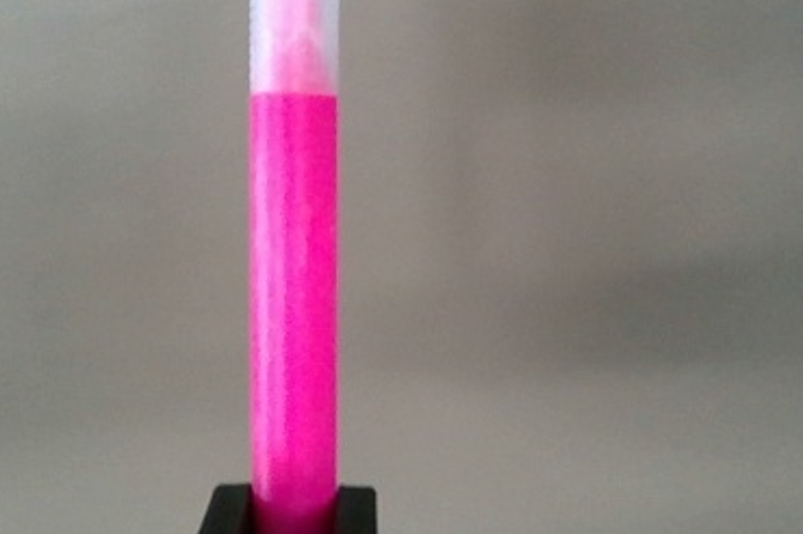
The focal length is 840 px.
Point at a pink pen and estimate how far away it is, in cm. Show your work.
Pixel: (294, 46)
Edges: (250, 257), (335, 257)
Size in pixels = 335 − 250 = 85 px
True size ≈ 1.4 cm
Depth = focal length × true size / size in pixels = 840 × 1.4 / 85 = 13.8 cm
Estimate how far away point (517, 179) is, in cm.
25.2
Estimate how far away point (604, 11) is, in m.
0.231
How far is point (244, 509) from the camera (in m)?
0.148
